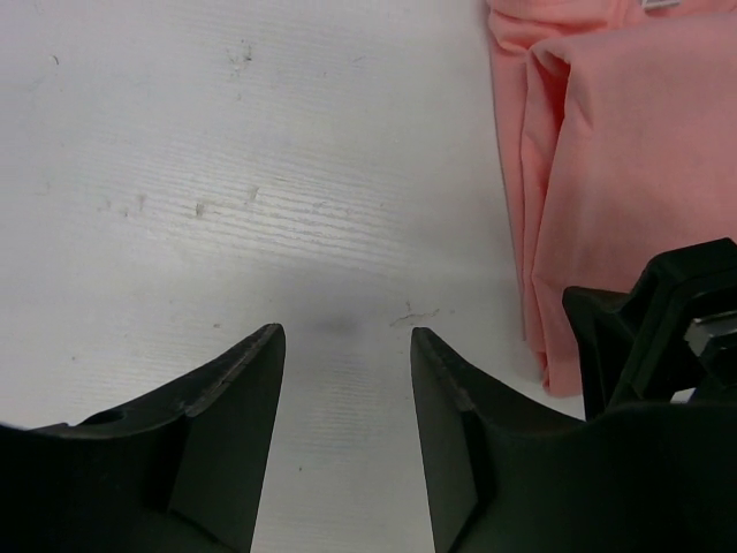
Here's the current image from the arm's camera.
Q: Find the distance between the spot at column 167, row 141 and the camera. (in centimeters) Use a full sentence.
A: From the lens, the spot at column 167, row 141 is about 23.6 cm away.
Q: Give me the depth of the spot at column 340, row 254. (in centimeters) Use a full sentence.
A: From the viewpoint of this photo, the spot at column 340, row 254 is 25.1 cm away.
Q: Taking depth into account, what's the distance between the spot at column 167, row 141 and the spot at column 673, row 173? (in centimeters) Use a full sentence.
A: As the crow flies, the spot at column 167, row 141 to the spot at column 673, row 173 is 27.6 cm.
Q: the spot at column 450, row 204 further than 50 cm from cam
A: no
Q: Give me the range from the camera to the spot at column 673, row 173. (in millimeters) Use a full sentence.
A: The camera is separated from the spot at column 673, row 173 by 248 mm.
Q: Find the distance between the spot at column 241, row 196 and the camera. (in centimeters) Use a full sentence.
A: Along the camera's viewing axis, the spot at column 241, row 196 is 24.2 cm out.
